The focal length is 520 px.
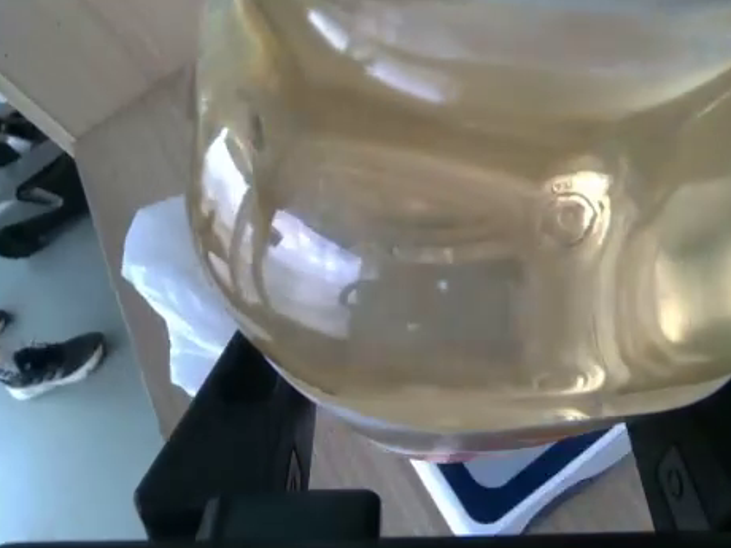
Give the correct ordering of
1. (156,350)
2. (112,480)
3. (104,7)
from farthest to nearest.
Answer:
(112,480)
(104,7)
(156,350)

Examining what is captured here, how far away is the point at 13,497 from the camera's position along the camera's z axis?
1371 millimetres

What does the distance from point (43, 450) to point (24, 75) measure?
1.158m

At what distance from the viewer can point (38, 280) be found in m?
1.785

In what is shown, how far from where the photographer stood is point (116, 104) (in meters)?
0.661

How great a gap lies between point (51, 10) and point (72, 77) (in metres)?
0.072

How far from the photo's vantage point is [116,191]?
0.579 metres

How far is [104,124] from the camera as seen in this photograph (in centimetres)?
66.3

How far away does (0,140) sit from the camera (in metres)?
1.803

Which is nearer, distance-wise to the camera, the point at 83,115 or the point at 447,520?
the point at 447,520

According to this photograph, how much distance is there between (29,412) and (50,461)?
0.186 meters

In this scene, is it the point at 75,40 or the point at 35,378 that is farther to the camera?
the point at 35,378

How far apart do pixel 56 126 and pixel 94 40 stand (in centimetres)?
11.6

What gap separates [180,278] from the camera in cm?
35.2

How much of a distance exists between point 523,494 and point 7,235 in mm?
2014

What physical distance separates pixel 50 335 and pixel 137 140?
49.82 inches

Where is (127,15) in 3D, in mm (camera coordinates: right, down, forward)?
(-265, -291, 603)

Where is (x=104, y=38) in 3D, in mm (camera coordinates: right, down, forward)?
(-293, -266, 608)

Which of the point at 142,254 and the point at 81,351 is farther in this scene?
the point at 81,351

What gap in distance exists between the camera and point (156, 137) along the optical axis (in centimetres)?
61.3

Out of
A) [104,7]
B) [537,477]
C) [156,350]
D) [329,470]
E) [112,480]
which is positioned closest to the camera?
[537,477]

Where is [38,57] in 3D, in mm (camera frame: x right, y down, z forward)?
(-354, -236, 595)

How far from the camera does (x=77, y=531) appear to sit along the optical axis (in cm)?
126.6
